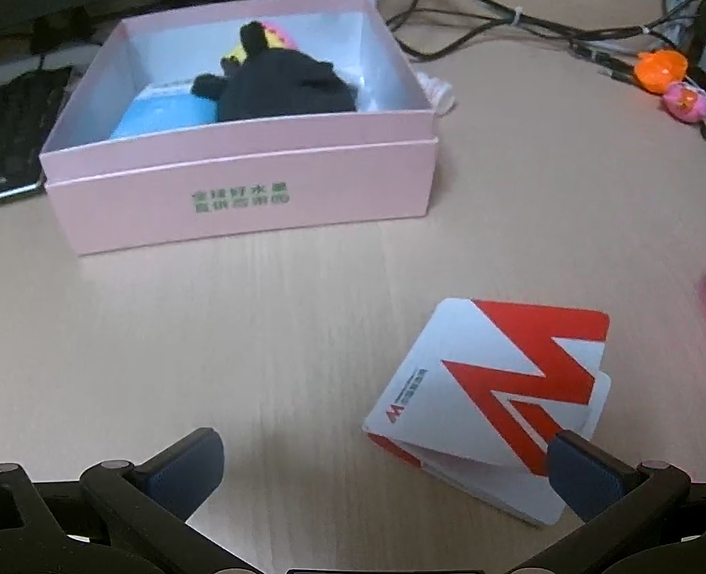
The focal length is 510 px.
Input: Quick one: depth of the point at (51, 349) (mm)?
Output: 215
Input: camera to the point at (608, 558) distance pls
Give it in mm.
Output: 61
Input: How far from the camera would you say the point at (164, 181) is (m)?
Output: 0.228
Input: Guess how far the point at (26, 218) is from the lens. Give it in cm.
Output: 27.5
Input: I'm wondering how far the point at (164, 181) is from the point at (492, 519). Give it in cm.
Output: 20.5
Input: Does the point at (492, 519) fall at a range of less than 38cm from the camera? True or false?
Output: true
